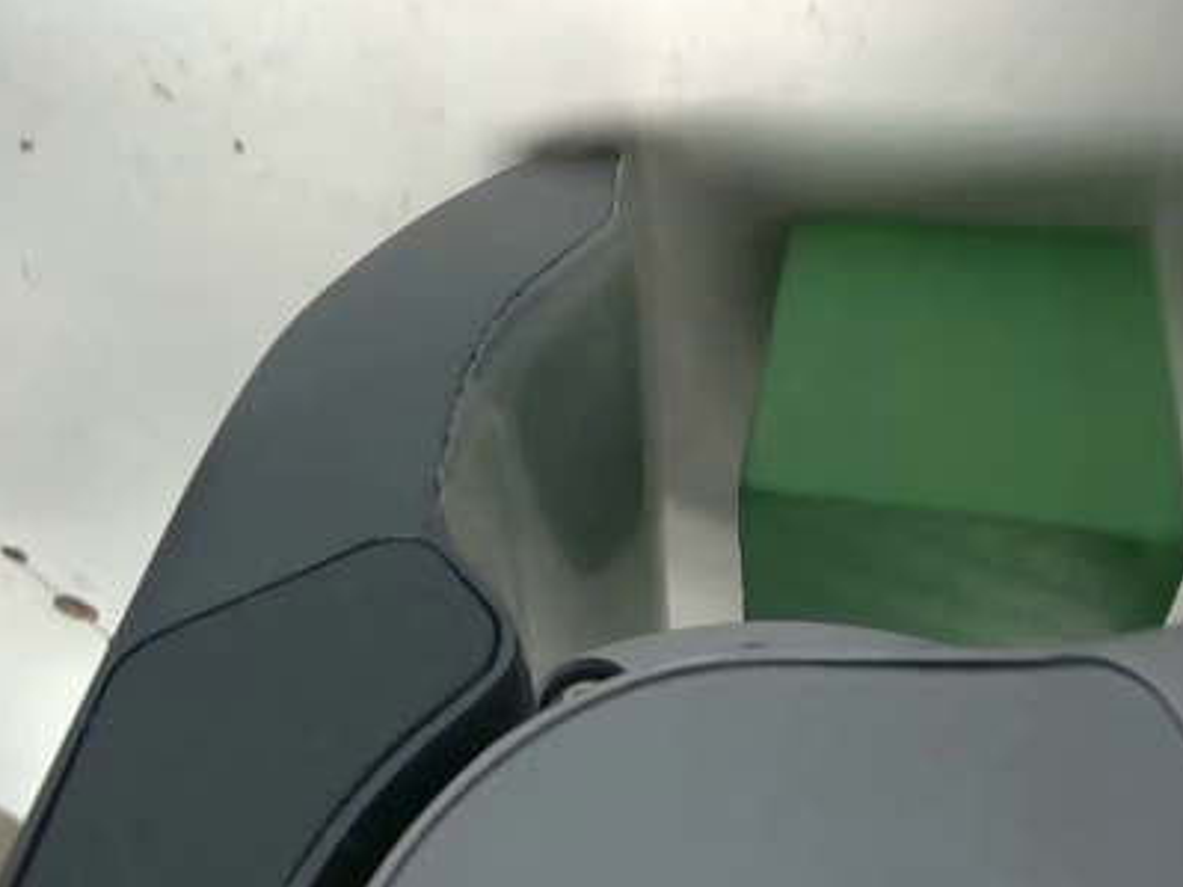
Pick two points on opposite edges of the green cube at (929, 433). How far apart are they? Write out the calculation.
Physical size ≈ 3.9 cm
Edge pixels: (755, 429), (1179, 439)
Apparent size = √((1179 - 755)² + (439 - 429)²) = 424 px
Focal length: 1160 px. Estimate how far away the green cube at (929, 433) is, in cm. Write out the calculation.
Distance = focal length × physical size / apparent size = 1160 × 3.9 / 424 = 10.7 cm
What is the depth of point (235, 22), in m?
0.133
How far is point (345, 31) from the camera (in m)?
0.131
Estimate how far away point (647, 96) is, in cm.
12.7
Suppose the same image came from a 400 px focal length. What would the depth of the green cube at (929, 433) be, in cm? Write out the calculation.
Distance = focal length × physical size / apparent size = 400 × 3.9 / 424 = 3.7 cm
